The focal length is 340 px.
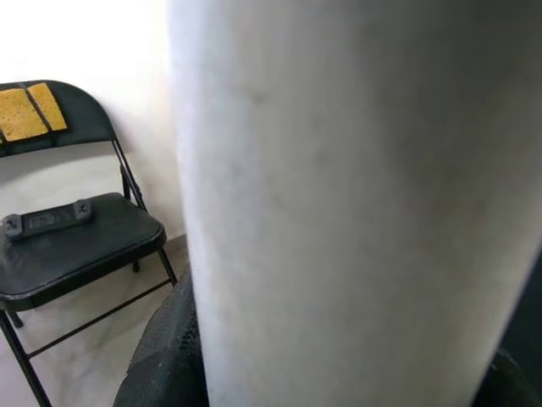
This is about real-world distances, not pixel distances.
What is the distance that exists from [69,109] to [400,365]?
1015 mm

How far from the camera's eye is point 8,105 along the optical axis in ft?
2.61

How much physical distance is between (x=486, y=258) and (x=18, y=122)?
3.303 feet

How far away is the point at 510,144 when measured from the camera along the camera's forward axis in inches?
1.78

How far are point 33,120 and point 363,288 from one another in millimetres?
997

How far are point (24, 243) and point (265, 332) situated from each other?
96.7 centimetres

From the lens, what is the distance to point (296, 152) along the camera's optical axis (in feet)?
0.16

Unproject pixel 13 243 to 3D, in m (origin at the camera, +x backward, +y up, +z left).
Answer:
(-0.816, -0.106, 0.620)

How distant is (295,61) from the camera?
0.04 meters

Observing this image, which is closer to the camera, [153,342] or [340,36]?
[340,36]

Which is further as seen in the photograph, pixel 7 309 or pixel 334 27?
pixel 7 309

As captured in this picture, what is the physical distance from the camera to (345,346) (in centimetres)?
5.6

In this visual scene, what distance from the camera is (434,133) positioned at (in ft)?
0.14

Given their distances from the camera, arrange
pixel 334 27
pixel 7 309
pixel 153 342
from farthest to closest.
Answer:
1. pixel 7 309
2. pixel 153 342
3. pixel 334 27

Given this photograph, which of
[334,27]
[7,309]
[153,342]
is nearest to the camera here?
[334,27]

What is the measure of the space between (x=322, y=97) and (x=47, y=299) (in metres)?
0.89

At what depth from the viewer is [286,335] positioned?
0.06 m

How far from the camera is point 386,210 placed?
0.05 meters

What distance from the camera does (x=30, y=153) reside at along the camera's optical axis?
0.88m

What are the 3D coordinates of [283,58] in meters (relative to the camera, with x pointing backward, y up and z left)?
(-0.045, 0.018, -0.002)

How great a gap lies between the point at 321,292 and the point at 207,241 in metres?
0.02

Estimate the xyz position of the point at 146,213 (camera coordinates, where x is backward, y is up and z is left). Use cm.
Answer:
(-93.6, -3.8, 34.1)

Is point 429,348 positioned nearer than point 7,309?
Yes
